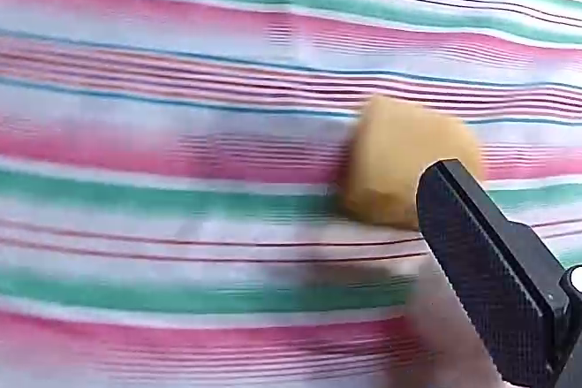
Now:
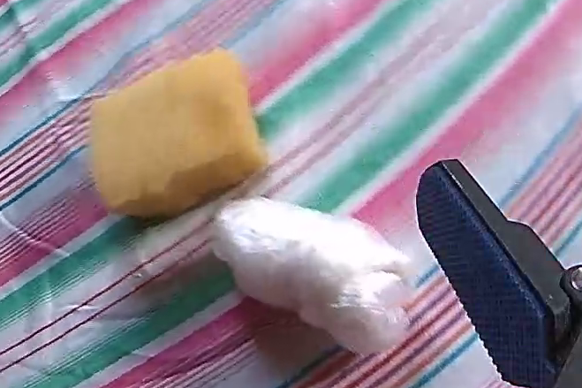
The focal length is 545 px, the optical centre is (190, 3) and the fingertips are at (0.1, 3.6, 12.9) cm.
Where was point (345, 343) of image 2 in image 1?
out of view
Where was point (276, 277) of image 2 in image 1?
[438, 316]
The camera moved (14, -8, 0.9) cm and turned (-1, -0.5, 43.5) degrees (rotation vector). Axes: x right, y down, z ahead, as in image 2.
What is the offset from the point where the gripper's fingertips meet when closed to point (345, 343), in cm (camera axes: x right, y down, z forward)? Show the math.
In image 1: out of view, so can't triangulate
Estimated depth ≈ 15.1 cm
Right of the camera ≈ 5.2 cm
Down from the camera ≈ 11.4 cm
Offset = (right, down, depth) − fingertips = (5.2, 11.4, 15.1) − (0.1, 3.6, 12.9) = (5.1, 7.8, 2.2) cm
Between the fingers? no
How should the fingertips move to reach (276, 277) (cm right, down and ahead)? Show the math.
In image 1: (438, 316)
Lens distortion: too large to triangulate
Estimated depth ≈ 16.6 cm
Right of the camera ≈ 2.9 cm
Down from the camera ≈ 9.3 cm
Offset = (right, down, depth) − fingertips = (2.9, 9.3, 16.6) − (0.1, 3.6, 12.9) = (2.8, 5.7, 3.7) cm
Between the fingers? no
